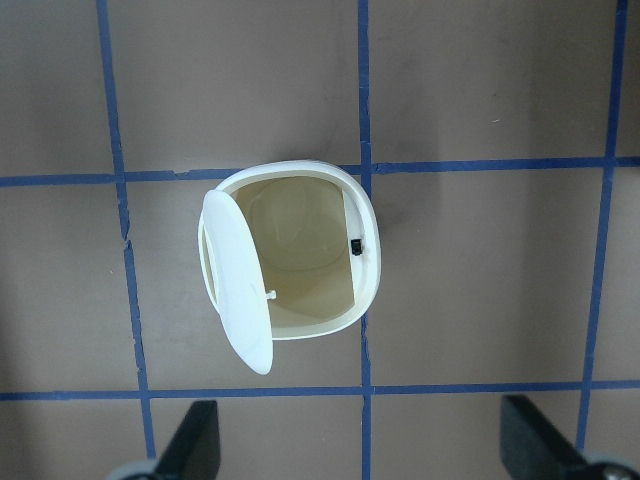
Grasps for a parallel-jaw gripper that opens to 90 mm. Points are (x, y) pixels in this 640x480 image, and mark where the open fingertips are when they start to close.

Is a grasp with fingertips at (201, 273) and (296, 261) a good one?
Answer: Yes

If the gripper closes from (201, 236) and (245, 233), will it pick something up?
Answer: No

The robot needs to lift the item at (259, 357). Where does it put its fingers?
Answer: [[177, 300], [305, 281]]

